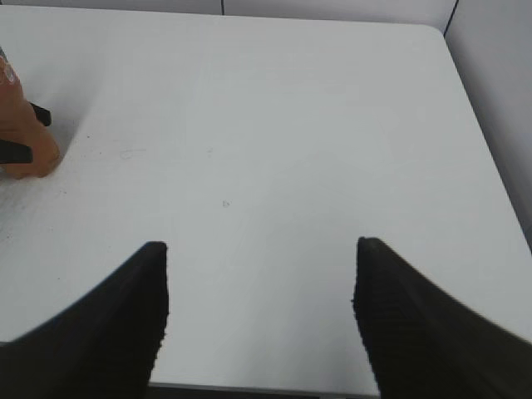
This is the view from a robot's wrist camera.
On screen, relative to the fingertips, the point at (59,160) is higher.
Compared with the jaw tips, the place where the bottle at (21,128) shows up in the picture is higher.
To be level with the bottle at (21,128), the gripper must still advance 31.5 cm.
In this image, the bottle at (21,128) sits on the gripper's left.
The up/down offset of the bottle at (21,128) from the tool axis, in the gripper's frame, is 4.9 cm down.
